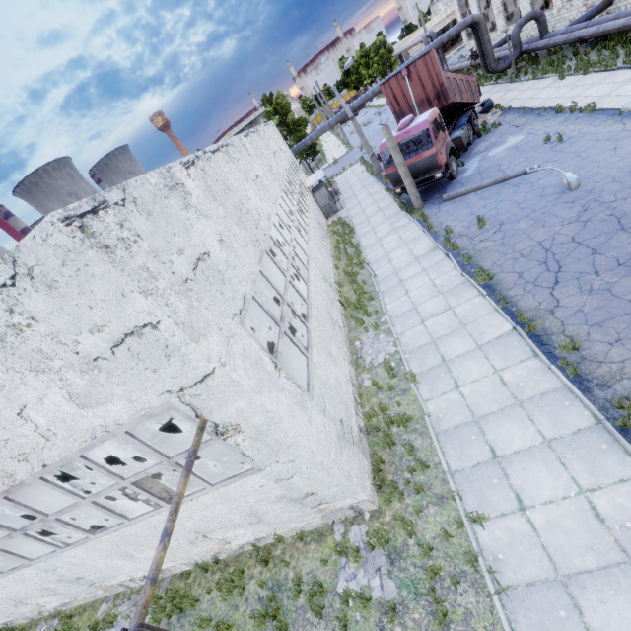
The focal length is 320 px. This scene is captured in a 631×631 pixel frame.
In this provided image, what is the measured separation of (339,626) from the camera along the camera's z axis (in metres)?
6.08

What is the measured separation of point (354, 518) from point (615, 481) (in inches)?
198

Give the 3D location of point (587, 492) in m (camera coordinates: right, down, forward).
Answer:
(4.71, 3.07, 5.47)

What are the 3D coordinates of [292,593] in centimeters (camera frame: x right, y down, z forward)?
(-50, 595, 676)

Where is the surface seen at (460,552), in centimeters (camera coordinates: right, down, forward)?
(270, 440, 585)

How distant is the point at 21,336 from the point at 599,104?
22292 millimetres

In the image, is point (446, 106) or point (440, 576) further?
point (446, 106)

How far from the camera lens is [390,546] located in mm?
6559

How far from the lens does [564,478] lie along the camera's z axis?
577 cm

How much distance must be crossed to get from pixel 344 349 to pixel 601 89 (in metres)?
18.3

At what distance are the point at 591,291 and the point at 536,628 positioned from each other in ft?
24.1

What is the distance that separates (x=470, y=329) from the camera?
369 inches

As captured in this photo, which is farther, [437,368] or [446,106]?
[446,106]

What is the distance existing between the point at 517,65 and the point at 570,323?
30.2m

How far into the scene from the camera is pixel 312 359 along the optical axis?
8.12 m

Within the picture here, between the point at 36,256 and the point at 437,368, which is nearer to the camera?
the point at 36,256

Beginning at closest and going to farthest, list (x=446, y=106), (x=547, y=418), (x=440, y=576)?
(x=440, y=576) → (x=547, y=418) → (x=446, y=106)

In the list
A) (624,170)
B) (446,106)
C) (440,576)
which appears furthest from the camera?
(446,106)

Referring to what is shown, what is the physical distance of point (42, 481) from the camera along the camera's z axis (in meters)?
6.41

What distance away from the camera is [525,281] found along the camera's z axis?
31.3 feet

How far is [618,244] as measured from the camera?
8656 mm

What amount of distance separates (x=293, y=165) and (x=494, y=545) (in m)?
24.9

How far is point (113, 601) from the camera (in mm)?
9664
